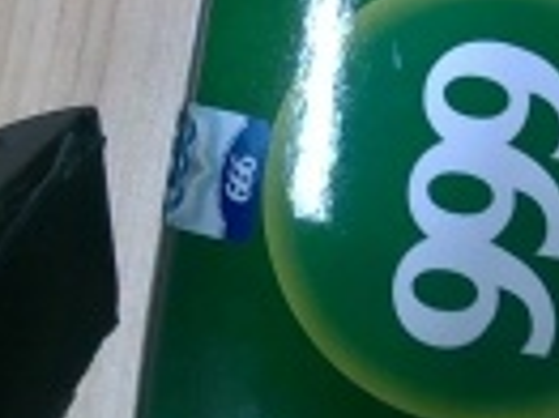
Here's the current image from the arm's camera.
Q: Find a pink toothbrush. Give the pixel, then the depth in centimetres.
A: Not in view
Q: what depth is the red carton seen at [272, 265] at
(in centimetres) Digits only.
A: Red carton not visible
